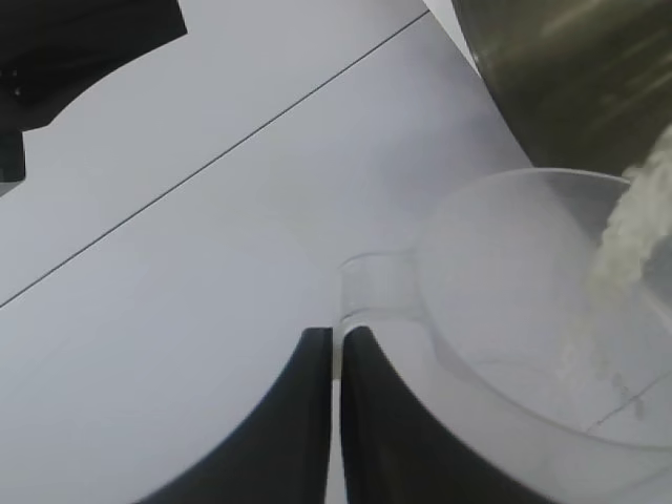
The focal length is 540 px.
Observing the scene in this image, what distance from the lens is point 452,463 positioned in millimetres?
70

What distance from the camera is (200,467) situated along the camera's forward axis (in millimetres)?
70

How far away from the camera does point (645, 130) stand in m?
0.21

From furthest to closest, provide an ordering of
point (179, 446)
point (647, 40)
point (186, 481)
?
point (179, 446), point (647, 40), point (186, 481)

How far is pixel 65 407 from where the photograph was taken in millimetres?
489

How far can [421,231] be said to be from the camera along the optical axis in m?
0.52

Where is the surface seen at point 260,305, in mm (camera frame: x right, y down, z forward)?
(-75, 59, 495)

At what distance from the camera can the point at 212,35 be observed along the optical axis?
1.835 feet

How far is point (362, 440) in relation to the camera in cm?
7.8

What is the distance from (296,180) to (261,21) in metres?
0.17

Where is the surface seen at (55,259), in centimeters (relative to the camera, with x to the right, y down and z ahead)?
(-27.2, 1.9, 51.9)

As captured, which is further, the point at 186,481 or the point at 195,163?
the point at 195,163

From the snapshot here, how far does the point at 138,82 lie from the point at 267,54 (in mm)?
134

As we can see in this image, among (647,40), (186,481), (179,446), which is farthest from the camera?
(179,446)

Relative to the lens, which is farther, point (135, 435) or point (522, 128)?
point (135, 435)

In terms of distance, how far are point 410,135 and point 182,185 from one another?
227mm

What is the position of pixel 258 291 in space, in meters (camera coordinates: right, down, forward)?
(-0.077, 0.047, 0.497)

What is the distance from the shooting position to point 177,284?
506 mm

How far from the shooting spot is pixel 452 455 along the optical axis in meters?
0.07

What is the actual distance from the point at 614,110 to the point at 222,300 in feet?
1.23

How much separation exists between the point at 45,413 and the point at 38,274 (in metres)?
0.13

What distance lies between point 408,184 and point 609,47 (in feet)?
1.07

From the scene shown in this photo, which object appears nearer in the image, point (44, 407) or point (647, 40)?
point (647, 40)
